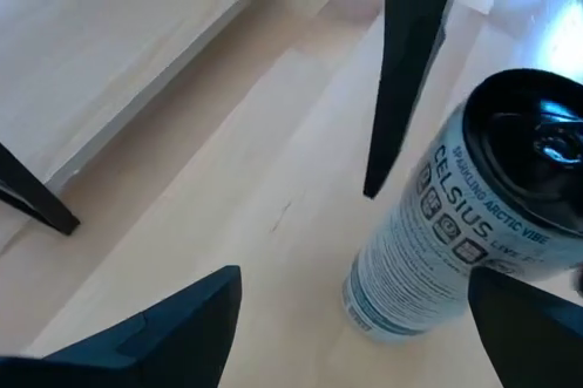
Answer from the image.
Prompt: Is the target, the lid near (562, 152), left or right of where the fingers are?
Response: Right, no doubt.

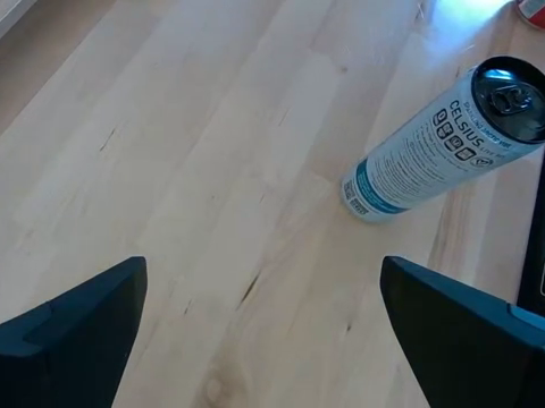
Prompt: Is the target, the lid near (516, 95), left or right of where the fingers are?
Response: Right, no doubt.

